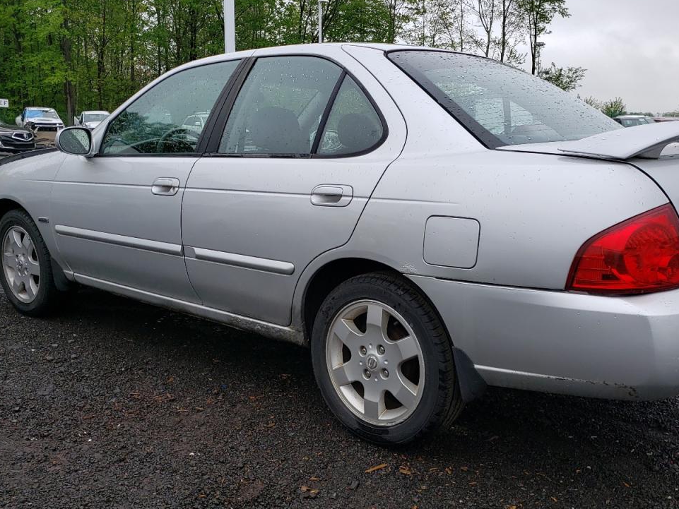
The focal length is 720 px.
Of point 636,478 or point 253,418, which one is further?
point 253,418

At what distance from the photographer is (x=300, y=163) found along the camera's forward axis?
3115 mm

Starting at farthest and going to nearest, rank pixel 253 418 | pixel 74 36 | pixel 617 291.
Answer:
pixel 74 36 → pixel 253 418 → pixel 617 291

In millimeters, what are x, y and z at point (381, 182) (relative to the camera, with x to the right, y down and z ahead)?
(164, -278, 2776)

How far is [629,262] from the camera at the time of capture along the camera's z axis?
2233 mm

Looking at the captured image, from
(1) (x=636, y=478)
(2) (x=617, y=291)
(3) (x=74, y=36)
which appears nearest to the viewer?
(2) (x=617, y=291)

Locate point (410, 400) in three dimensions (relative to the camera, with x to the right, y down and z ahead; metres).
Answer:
(0.27, 0.57, 2.77)

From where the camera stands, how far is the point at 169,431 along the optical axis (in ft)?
10.2

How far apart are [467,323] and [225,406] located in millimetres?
1398

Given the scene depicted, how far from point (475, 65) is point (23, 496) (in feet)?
8.69

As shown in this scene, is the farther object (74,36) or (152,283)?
(74,36)

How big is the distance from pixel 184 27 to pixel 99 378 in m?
37.4

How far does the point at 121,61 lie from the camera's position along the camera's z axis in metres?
46.9

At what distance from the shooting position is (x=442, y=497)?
2.54 metres

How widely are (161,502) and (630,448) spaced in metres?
1.87

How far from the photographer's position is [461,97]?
2.94 m

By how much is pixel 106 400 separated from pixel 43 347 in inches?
39.7

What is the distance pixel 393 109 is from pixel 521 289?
0.97 meters

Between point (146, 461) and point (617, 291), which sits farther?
point (146, 461)

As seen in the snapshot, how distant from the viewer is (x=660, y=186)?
2.30 meters

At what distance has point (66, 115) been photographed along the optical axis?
4781 cm

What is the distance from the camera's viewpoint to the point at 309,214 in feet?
9.81

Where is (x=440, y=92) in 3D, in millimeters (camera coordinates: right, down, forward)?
(413, -663, 2933)
